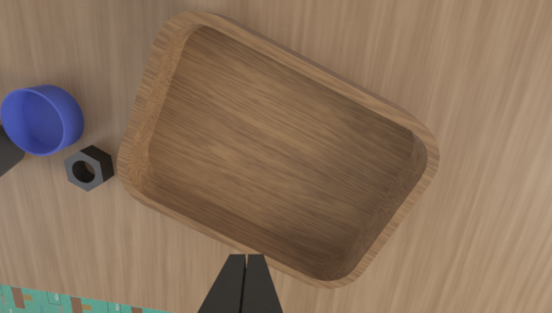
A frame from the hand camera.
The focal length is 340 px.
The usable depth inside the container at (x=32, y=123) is 1.9 cm.
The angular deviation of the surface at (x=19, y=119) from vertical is 0 degrees.
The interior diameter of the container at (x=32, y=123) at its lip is 5.1 cm.
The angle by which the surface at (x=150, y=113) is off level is 90 degrees.
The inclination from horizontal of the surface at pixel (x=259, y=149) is 0 degrees.
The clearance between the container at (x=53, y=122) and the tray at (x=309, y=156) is 5.1 cm.
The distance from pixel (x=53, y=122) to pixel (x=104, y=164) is 5.6 cm.
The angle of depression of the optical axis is 69 degrees.
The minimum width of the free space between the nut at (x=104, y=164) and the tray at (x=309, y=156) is 2.8 cm.
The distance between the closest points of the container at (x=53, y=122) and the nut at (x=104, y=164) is 0.8 cm.
